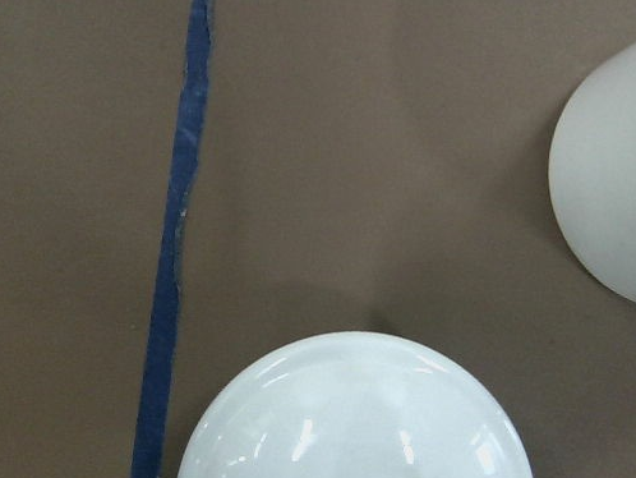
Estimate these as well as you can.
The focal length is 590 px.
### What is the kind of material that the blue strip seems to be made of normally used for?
Sticking or marking things

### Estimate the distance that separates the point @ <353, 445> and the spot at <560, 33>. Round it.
17 centimeters

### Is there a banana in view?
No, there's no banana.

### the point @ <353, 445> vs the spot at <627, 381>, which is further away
the spot at <627, 381>

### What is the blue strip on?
The blue strip is on a brown surface.

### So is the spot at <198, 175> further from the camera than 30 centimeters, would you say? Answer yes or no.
no

